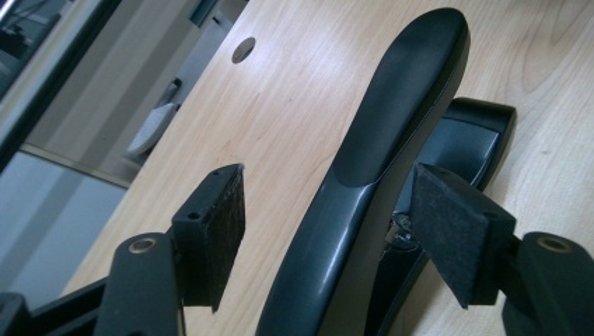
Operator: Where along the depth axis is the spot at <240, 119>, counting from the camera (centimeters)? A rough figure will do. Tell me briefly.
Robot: The spot at <240, 119> appears at a camera distance of 38 centimeters.
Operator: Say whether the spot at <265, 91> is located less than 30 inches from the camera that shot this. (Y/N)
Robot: Y
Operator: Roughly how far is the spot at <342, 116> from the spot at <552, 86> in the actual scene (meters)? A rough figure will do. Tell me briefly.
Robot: The distance of the spot at <342, 116> from the spot at <552, 86> is about 0.15 meters.
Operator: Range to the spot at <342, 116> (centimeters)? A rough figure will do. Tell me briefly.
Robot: The spot at <342, 116> has a depth from the camera of 28 centimeters.
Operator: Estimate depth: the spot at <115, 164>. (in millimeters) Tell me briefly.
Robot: The estimated depth of the spot at <115, 164> from the camera is 1331 millimeters.
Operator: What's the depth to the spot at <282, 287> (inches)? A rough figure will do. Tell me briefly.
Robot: In this image, the depth of the spot at <282, 287> is roughly 6 inches.
